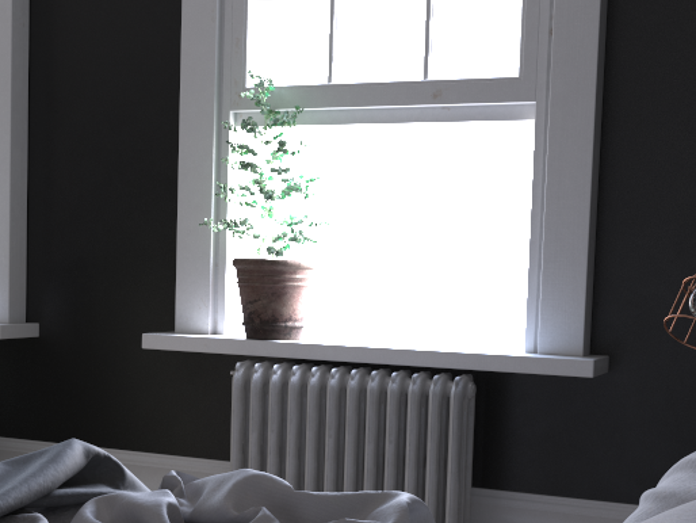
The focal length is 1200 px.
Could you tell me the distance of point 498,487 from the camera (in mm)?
4955

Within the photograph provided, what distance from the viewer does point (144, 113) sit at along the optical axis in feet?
18.5

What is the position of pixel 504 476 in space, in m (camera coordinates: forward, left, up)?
(4.95, -0.65, -0.89)

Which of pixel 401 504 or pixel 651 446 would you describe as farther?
pixel 651 446

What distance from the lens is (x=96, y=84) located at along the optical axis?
5.75m

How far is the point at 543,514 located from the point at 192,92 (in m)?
2.37

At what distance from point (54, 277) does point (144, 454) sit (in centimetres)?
98

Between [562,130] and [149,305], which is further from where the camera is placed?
[149,305]

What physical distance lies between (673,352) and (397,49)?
5.47 feet

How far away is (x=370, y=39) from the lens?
5128 mm

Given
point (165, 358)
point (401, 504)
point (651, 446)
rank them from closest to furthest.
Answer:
point (401, 504) → point (651, 446) → point (165, 358)

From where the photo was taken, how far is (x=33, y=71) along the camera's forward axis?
5.89 metres

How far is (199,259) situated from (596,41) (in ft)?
6.30

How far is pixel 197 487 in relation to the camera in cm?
250

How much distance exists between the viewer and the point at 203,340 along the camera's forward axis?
517 centimetres

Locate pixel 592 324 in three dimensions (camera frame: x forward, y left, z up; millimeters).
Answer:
(4826, -974, -254)

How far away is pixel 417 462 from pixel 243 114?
1751 mm

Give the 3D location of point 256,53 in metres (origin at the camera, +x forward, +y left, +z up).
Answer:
(5.33, 0.40, 0.90)

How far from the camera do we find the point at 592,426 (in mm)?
4814

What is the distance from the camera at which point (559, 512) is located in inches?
190

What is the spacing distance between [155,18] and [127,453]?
6.67ft

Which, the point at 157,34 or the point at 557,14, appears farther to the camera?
the point at 157,34

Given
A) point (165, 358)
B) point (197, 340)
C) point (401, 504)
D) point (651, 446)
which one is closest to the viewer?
point (401, 504)
